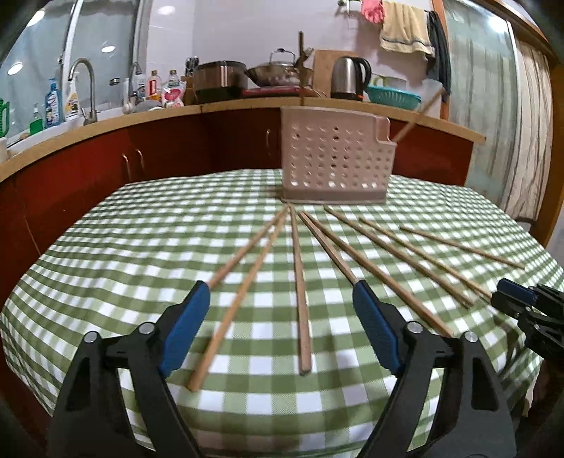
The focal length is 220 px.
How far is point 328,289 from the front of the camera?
180 millimetres

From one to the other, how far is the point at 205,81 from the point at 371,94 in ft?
2.58

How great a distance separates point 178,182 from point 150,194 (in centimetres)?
7.0

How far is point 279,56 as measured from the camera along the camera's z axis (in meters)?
0.72

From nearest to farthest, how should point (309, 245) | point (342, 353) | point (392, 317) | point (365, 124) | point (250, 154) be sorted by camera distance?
point (392, 317) → point (342, 353) → point (309, 245) → point (365, 124) → point (250, 154)

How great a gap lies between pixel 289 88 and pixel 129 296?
89.3cm

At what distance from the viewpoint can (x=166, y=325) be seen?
0.07m

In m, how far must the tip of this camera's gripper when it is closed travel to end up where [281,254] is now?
0.10

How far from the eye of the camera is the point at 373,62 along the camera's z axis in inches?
34.67

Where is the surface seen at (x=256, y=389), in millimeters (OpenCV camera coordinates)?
(-16, 99, 105)

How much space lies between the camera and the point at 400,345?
6.4 centimetres

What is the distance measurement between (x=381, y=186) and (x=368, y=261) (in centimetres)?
17.7

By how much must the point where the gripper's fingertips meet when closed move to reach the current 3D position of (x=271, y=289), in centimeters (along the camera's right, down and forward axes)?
(-0.9, 1.8, 5.0)

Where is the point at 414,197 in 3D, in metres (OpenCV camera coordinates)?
(0.267, -0.062, 0.379)

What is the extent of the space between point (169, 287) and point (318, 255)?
0.15 metres

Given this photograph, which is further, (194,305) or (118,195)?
(118,195)

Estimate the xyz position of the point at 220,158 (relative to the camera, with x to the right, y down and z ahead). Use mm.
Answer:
(-268, -301, 882)

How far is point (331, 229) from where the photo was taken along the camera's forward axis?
10.62 inches

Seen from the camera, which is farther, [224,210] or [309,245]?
[224,210]

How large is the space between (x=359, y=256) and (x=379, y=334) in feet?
0.47

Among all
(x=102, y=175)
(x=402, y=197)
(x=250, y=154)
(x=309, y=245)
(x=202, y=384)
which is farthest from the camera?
(x=250, y=154)

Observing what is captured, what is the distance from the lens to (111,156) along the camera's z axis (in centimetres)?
46.7

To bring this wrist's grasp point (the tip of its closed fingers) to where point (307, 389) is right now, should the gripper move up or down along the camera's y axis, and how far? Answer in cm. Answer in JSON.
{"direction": "down", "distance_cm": 6.4}

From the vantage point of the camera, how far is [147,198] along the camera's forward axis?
363mm

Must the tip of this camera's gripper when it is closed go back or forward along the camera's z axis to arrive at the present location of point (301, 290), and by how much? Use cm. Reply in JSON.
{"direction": "forward", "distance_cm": 4.5}

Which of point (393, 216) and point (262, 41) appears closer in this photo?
point (393, 216)

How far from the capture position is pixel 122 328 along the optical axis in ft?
0.42
